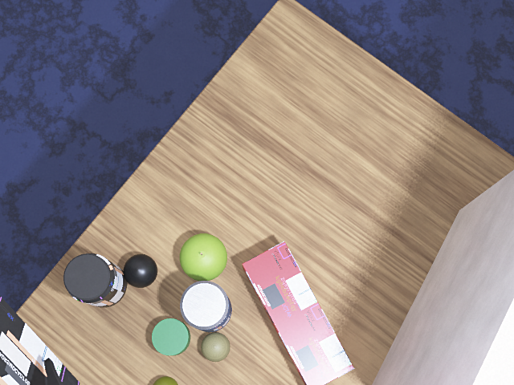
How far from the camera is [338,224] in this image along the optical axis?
1.193 meters

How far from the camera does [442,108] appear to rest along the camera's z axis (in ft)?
4.036

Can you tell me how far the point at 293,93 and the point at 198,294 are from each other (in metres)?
0.376

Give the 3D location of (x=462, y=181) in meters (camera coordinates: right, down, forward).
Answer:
(0.319, -0.017, 1.205)

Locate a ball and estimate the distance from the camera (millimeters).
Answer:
(215, 346), 1114 millimeters

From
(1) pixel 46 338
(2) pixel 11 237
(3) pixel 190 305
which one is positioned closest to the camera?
(3) pixel 190 305

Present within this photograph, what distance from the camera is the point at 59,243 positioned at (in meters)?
1.876

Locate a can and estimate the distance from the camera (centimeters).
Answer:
(206, 306), 104.7 centimeters

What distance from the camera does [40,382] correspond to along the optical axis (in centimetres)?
92.6

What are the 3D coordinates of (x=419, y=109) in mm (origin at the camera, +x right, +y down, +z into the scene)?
(258, -132, 1230)

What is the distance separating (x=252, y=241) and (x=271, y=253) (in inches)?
3.26

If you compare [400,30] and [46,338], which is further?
[400,30]

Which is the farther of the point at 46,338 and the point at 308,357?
the point at 46,338

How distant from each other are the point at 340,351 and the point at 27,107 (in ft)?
3.907

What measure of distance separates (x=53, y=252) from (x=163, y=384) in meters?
0.853

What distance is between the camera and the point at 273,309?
3.592 ft

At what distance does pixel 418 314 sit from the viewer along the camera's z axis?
1071 mm

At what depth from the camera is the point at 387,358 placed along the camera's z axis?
1.131m

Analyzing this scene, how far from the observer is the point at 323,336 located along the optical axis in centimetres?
108.7
